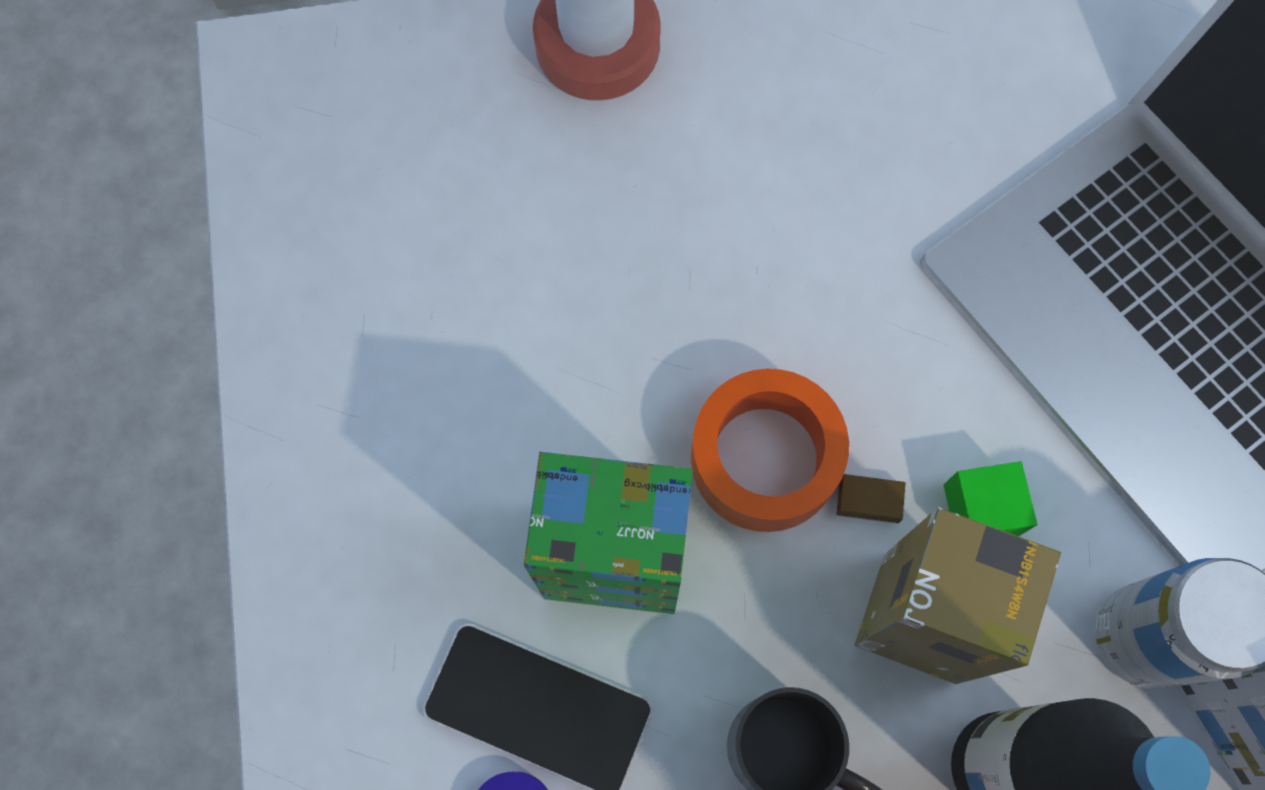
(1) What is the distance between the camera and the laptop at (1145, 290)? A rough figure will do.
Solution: 39 in.
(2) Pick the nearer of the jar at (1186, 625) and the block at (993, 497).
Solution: The jar.
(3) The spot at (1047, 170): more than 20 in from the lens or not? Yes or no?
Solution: Yes.
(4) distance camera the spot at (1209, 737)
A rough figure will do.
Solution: 35 in.
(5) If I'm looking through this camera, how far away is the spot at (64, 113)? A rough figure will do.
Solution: 81 in.
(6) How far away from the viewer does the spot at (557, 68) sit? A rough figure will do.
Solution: 40 in.
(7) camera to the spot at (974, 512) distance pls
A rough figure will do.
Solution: 35 in.
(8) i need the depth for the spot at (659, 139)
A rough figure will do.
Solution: 41 in.
